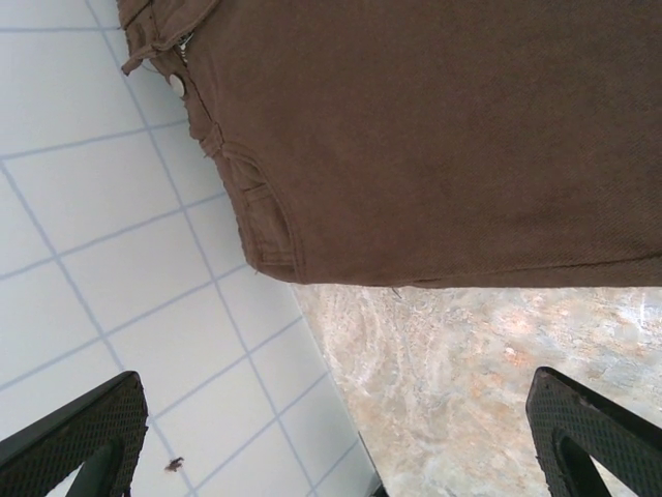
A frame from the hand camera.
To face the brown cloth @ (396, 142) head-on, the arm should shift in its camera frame up.
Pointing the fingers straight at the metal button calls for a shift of 0.118 m to the left and 0.051 m up.
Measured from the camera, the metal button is 0.299 m away.
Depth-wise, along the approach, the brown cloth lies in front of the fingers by 0.143 m.
